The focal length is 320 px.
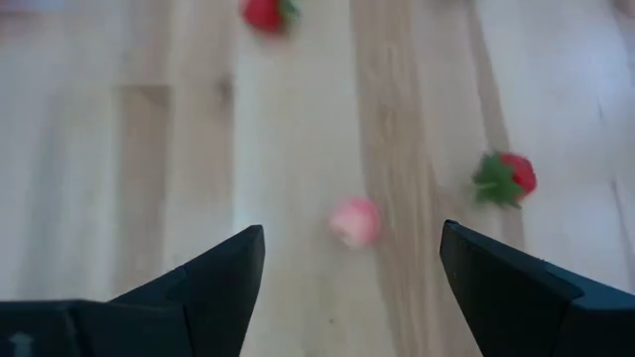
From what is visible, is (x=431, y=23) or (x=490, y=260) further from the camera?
(x=431, y=23)

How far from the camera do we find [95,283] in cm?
19.8

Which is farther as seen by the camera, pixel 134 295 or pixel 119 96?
pixel 119 96

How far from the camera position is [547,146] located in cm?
22.7

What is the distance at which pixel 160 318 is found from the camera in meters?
0.05

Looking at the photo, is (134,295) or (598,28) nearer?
(134,295)

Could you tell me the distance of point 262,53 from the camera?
235 mm

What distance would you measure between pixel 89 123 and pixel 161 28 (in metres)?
0.09

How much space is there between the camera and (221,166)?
21.6 centimetres

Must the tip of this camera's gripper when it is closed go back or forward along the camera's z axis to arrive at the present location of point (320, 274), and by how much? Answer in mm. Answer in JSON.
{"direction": "forward", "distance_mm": 94}

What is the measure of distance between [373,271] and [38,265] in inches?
8.28

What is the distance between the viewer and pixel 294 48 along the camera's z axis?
23.7 cm

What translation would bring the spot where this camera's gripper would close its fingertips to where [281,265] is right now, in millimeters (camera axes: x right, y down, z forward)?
(-35, 34, 94)

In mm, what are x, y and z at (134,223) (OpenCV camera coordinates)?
(-120, 27, 206)

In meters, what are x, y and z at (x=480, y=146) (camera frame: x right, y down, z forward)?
(0.113, -0.025, 0.225)

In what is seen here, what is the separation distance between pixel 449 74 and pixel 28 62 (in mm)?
304

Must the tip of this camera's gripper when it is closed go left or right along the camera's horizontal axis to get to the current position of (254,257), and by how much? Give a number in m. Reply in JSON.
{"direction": "left", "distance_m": 0.029}

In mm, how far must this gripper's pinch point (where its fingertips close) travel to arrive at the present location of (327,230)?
101

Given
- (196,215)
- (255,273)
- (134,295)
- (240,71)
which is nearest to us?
(134,295)

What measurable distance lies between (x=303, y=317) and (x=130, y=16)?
0.816ft

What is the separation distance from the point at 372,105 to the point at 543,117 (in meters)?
0.12

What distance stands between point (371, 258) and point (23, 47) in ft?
0.94

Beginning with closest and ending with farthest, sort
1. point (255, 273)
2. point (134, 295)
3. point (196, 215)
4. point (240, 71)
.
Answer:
1. point (134, 295)
2. point (255, 273)
3. point (196, 215)
4. point (240, 71)

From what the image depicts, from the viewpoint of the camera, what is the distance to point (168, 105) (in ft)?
0.73

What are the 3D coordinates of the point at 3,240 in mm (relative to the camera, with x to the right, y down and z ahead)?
(-200, 37, 201)

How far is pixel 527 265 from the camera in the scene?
2.83 inches

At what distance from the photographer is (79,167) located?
21.2 cm
